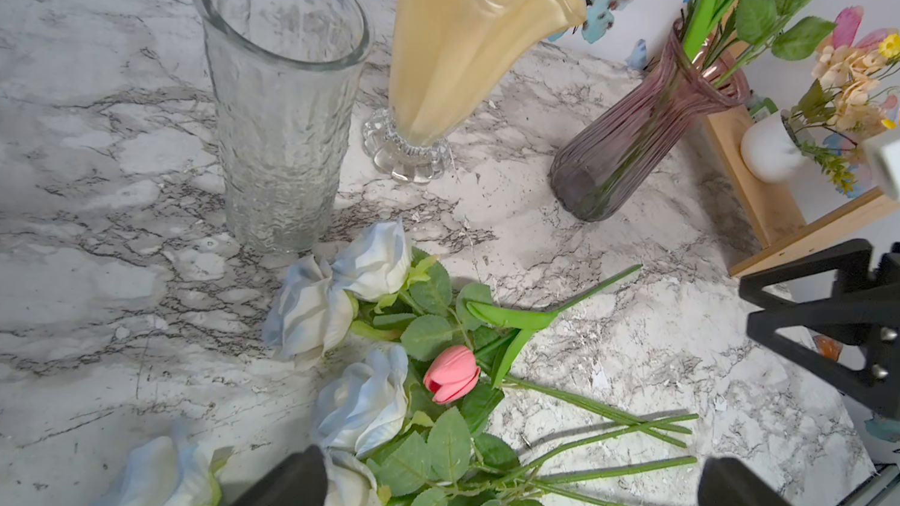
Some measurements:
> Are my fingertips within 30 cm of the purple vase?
no
